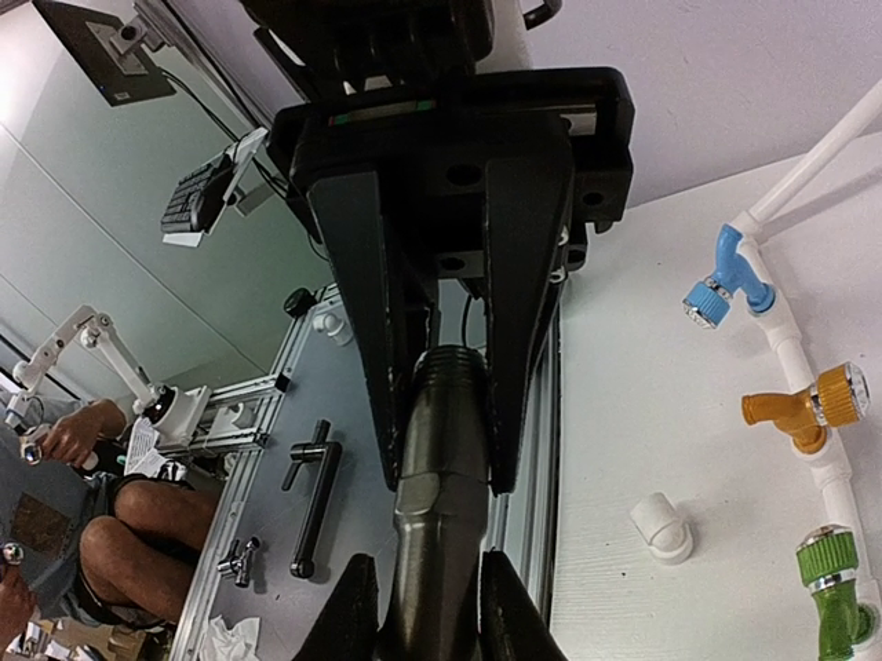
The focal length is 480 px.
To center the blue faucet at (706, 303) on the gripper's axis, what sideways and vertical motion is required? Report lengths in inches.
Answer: 8.9 inches to the right; 1.8 inches down
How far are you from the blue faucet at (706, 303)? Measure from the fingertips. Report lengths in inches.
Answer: approx. 13.8 inches
